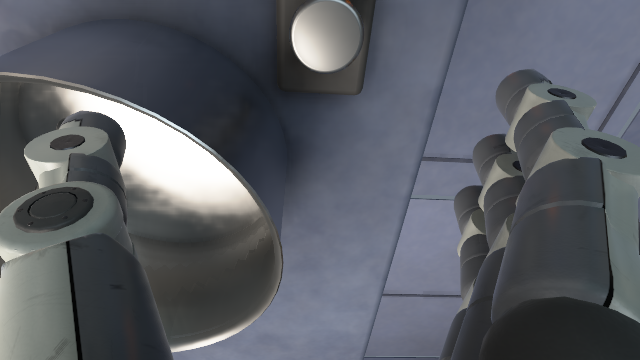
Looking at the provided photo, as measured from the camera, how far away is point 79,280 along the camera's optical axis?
75 mm

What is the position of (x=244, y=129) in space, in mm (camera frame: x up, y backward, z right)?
(39, -264, -58)

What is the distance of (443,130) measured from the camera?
1.302m

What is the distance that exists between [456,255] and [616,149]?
1802 millimetres

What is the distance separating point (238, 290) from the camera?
0.362 meters

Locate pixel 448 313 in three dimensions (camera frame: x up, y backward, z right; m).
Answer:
(-0.794, -2.039, 0.765)

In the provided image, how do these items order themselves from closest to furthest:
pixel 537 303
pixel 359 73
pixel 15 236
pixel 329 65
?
pixel 537 303, pixel 15 236, pixel 329 65, pixel 359 73

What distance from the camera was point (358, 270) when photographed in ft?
1.679

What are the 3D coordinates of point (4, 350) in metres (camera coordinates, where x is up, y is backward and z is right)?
(-0.033, -0.065, -0.060)

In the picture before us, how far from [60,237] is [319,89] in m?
0.255

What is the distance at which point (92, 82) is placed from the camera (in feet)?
0.637

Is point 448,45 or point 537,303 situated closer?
point 537,303

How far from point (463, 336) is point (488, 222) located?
53 millimetres

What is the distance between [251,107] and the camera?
296mm

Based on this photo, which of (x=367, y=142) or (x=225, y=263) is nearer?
(x=367, y=142)

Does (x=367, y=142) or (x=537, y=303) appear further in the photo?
(x=367, y=142)

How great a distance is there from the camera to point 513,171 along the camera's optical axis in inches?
5.21

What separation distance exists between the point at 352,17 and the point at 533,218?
0.216 metres

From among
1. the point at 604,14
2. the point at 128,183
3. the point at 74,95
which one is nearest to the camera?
the point at 74,95

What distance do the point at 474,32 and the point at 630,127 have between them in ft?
2.567

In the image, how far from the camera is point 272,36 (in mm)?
312

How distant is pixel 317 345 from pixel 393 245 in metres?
0.286

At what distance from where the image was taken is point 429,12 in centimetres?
30.3
